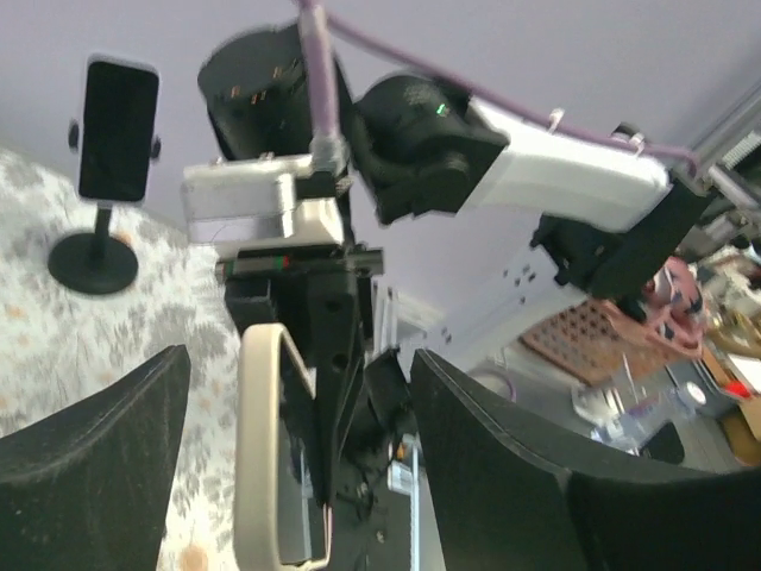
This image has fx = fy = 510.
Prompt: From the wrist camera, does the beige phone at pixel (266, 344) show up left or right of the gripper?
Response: I'd say left.

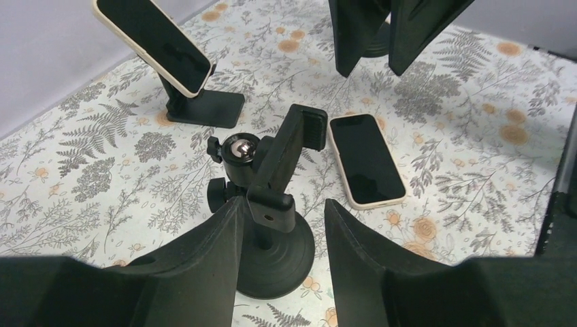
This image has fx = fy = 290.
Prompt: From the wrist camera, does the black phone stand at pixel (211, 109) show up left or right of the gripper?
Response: I'd say left.

